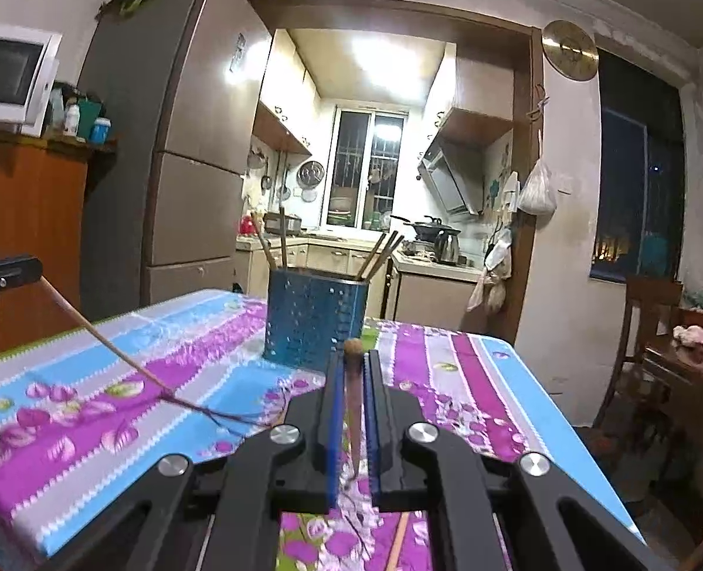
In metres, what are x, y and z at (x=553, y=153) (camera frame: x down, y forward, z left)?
(-0.624, 1.429, -0.960)

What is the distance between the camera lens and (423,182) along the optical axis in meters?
3.661

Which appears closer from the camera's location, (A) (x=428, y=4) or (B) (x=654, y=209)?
(A) (x=428, y=4)

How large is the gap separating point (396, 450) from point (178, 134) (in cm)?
115.2

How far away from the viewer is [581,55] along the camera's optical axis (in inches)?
51.39

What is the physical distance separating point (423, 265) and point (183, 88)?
56.14 inches

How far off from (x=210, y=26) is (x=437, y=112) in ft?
5.550

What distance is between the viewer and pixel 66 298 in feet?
2.847

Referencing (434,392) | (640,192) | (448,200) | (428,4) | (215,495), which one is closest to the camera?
(215,495)

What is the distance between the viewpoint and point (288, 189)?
3.703 meters

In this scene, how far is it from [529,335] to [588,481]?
4.638ft

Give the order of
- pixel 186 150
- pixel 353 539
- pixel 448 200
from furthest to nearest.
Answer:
pixel 448 200 > pixel 186 150 > pixel 353 539

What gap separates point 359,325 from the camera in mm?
518

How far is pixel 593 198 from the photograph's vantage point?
144.7 cm

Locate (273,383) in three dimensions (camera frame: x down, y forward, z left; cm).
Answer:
(13.1, 45.8, 10.3)

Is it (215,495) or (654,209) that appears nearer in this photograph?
(215,495)

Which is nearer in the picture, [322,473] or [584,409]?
[322,473]

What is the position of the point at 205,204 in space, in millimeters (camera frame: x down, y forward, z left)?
(-292, 1203, 528)

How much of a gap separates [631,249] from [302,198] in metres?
3.094

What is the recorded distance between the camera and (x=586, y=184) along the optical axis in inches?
56.68

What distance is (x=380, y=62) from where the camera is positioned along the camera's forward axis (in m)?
2.572

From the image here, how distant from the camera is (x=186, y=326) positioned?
0.621 m

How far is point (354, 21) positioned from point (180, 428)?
202.2cm
